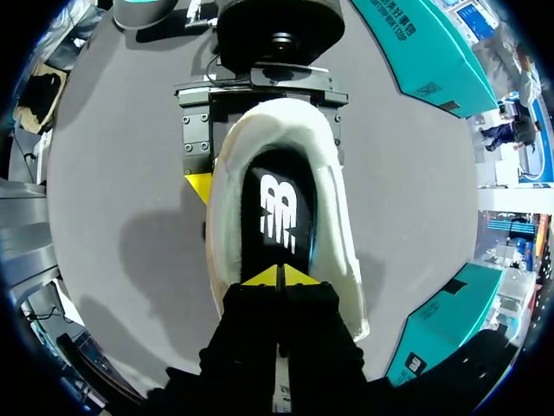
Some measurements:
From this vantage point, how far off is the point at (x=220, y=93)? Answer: It's 11.3 centimetres away.
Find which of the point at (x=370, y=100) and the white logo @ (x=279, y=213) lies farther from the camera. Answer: The point at (x=370, y=100), it's more distant.
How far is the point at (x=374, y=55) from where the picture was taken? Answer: Looks like 20.7 centimetres.
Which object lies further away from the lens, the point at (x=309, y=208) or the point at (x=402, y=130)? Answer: The point at (x=402, y=130) sits farther back.
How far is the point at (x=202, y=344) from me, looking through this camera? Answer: It's roughly 16.4 centimetres from the lens.
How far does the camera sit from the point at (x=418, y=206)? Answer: It's about 22.2 centimetres away.
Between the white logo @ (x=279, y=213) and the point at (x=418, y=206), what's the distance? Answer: ~22.6 centimetres
